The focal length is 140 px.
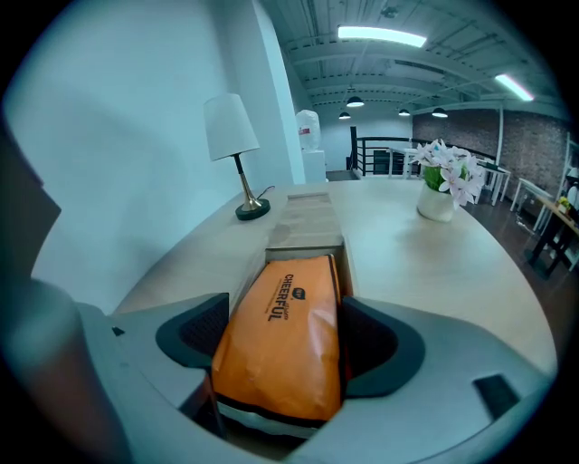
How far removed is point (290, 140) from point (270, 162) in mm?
252

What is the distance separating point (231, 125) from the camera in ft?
0.977

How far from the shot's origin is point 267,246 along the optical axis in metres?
0.195

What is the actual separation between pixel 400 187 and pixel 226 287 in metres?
0.683

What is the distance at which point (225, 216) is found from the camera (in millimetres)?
520

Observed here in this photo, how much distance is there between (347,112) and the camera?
12.294 ft

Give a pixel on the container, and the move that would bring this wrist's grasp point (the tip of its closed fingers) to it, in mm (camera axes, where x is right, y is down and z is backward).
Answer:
(306,227), offset (37, -58, -114)

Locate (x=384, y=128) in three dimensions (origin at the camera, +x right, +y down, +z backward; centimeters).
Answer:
(345.5, -365.4, -362.1)

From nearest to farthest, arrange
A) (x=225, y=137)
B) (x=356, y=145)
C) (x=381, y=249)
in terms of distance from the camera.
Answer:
(x=381, y=249) → (x=225, y=137) → (x=356, y=145)

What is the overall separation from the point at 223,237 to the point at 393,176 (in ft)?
11.518

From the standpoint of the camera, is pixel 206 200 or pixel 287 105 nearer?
pixel 206 200

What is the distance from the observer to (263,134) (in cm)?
82.5

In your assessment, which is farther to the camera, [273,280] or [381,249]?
[381,249]

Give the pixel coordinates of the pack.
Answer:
[288, 317]

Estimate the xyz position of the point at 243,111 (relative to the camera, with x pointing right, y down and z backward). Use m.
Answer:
(-0.125, -0.335, -0.303)

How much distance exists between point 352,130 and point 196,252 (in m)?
4.070

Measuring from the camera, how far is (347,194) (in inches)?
18.72

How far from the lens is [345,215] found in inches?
14.25

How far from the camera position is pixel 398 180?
1.696 feet
